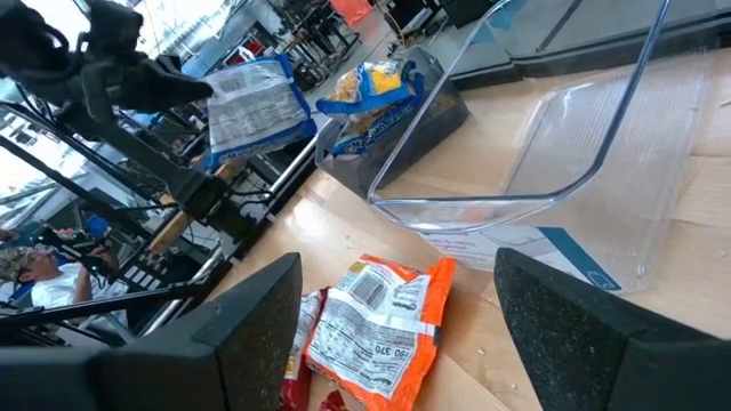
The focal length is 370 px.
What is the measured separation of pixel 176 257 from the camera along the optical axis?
83.45 inches

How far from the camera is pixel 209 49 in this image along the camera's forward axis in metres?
3.955

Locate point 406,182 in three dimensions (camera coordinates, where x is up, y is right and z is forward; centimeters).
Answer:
(2.8, 5.0, 44.7)

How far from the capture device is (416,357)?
10.07 inches

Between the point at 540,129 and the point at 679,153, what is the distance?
0.406ft

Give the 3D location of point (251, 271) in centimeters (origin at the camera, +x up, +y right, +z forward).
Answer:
(-11.6, -19.9, 64.9)

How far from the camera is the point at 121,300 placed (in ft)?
2.244

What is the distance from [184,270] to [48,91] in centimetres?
188.4

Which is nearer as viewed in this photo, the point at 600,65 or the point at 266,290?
the point at 266,290

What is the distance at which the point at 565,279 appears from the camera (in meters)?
0.082

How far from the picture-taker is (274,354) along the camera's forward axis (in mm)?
82

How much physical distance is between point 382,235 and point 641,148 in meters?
0.246

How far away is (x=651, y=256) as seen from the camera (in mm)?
202

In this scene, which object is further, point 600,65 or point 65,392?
point 600,65

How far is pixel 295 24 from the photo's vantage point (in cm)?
412.9

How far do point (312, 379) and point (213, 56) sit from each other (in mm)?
4367

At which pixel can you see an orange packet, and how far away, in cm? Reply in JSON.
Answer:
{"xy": [377, 320], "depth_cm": 29.1}

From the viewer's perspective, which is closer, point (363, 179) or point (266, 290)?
point (266, 290)
